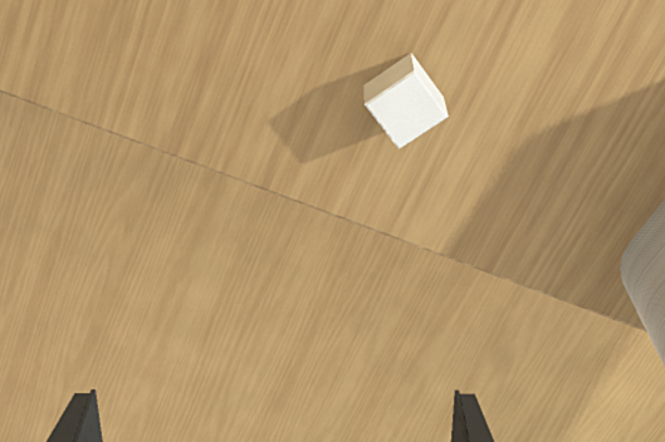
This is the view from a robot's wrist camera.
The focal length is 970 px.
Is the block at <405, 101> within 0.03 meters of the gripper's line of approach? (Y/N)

N.

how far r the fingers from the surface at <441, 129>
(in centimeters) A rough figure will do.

26 centimeters.

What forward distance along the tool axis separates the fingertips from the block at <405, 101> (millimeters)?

227 millimeters.

